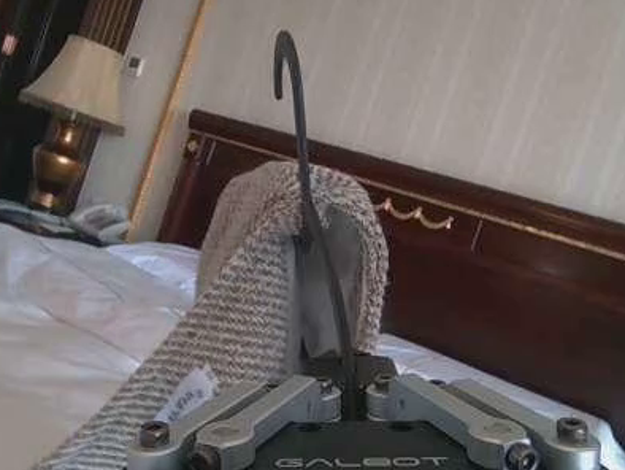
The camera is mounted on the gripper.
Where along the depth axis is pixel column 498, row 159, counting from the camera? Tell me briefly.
The estimated depth of pixel column 498, row 159 from the camera is 1.95 meters.
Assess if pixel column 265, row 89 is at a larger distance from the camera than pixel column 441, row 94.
Yes
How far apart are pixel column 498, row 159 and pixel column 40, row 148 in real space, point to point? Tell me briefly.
Pixel column 498, row 159 and pixel column 40, row 148 sit about 1.80 meters from each other.
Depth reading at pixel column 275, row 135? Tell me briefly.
From the viewpoint of this photo, pixel column 275, row 135 is 2.28 meters away.
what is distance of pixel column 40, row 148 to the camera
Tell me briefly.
Looking through the camera, pixel column 40, row 148 is about 2.54 meters away.
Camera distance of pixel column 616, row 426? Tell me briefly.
From the viewpoint of this photo, pixel column 616, row 426 is 1.66 meters away.
